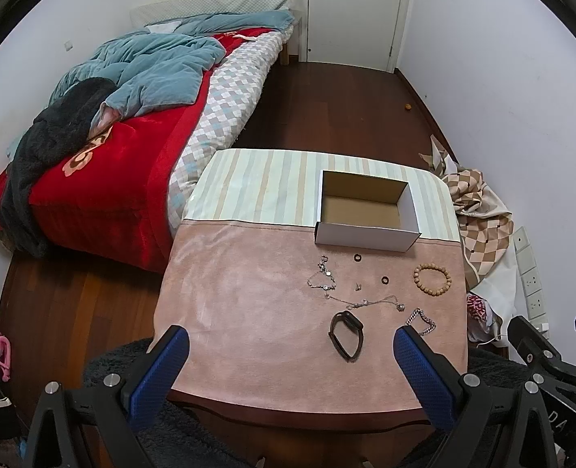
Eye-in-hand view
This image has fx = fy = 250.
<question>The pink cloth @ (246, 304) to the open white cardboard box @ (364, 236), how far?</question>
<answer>Approximately 22.9 centimetres.</answer>
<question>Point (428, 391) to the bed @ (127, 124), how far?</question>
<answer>Approximately 89.8 centimetres.</answer>
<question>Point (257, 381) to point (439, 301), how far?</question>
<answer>Approximately 35.0 centimetres.</answer>
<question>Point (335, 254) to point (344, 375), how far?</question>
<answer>Approximately 21.0 centimetres.</answer>
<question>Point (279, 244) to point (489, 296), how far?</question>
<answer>Approximately 75.4 centimetres.</answer>
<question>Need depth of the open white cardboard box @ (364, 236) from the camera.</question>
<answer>41.5 centimetres from the camera.</answer>
